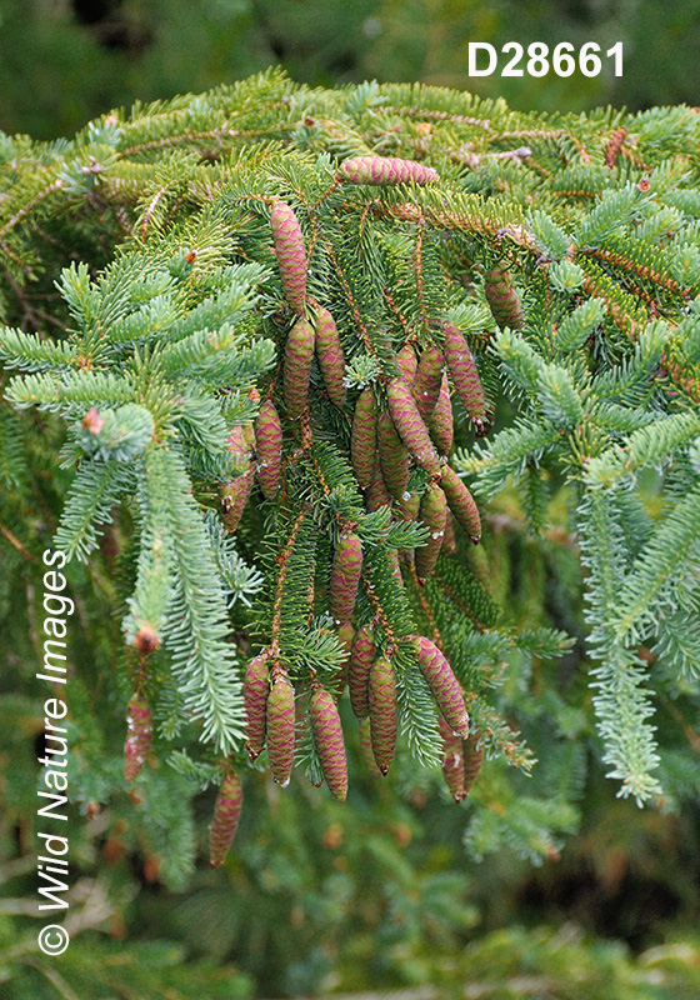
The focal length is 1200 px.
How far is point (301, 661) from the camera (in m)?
0.469
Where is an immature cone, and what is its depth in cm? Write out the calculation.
Position in the image: (383, 713)
Opposite edges: (381, 658), (384, 774)
Apparent span = √((384 − 381)² + (774 − 658)²) = 116 px
True span ≈ 4.5 cm
Distance from the camera = focal length × true span ÷ apparent span = 1200 × 4.5 ÷ 116 = 46.6 cm
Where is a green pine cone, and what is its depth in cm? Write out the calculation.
Position in the image: (290, 255)
Opposite edges: (281, 201), (300, 315)
Apparent span = √((300 − 281)² + (315 − 201)²) = 116 px
True span ≈ 4.3 cm
Distance from the camera = focal length × true span ÷ apparent span = 1200 × 4.3 ÷ 116 = 44.5 cm
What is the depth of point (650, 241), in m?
0.489
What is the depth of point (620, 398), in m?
0.470
